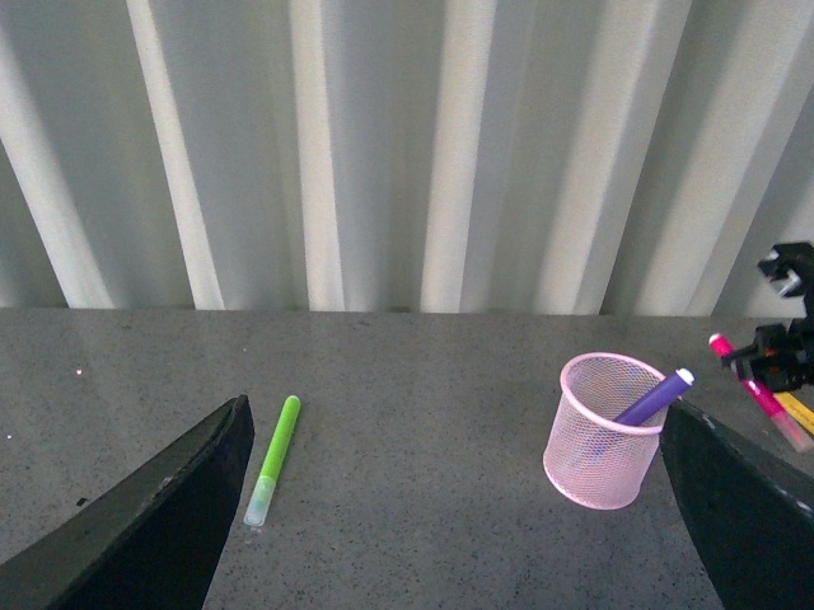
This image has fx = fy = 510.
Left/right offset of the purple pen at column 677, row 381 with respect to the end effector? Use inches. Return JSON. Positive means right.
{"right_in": 7.5}
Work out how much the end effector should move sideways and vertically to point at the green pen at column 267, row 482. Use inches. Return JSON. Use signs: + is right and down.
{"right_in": -4.7, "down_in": 9.9}
